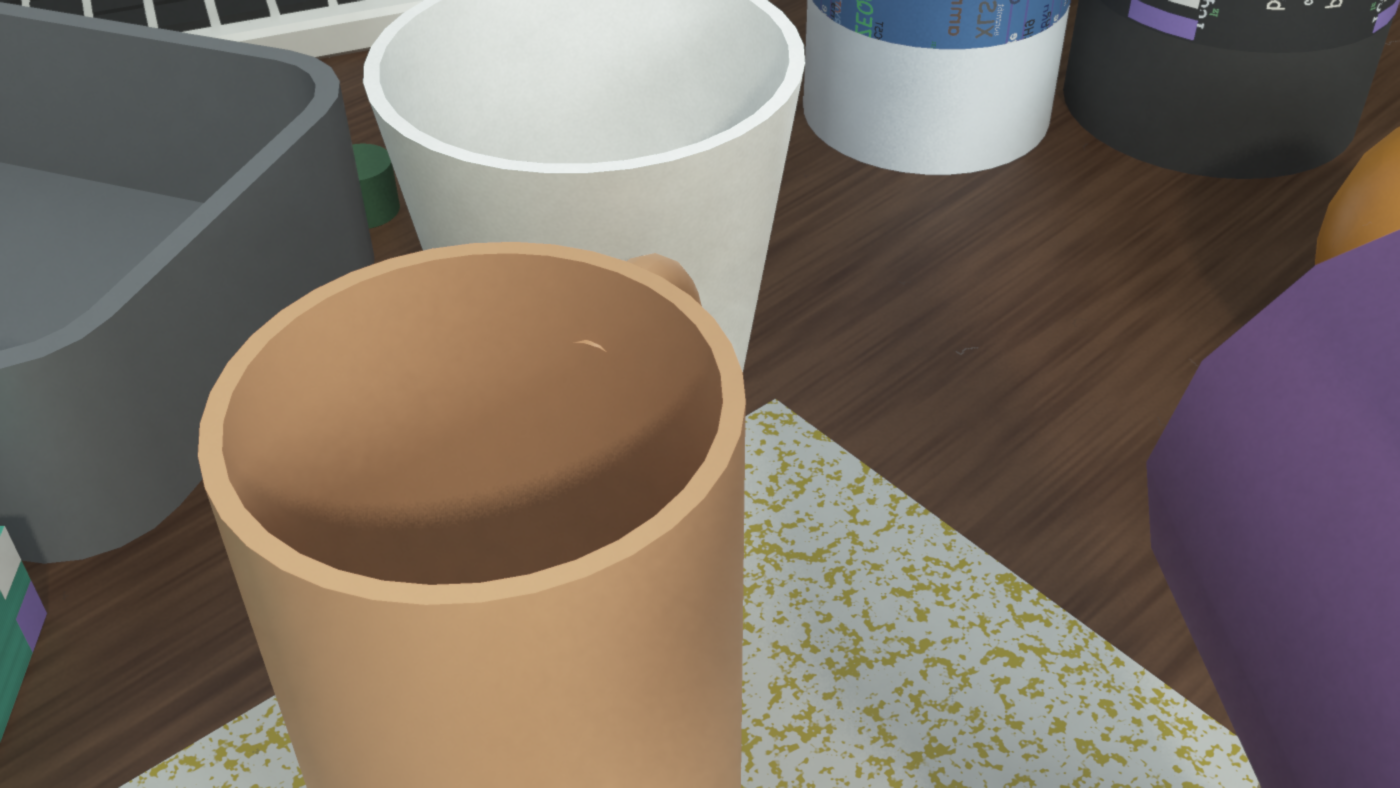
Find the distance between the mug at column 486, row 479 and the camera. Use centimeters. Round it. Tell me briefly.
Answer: Around 25 cm.
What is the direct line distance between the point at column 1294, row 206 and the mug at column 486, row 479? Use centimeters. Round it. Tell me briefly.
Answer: My estimate is 26 cm.
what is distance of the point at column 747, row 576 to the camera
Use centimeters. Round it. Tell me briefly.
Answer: 30 cm or so.
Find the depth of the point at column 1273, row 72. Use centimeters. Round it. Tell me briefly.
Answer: Approximately 39 cm.
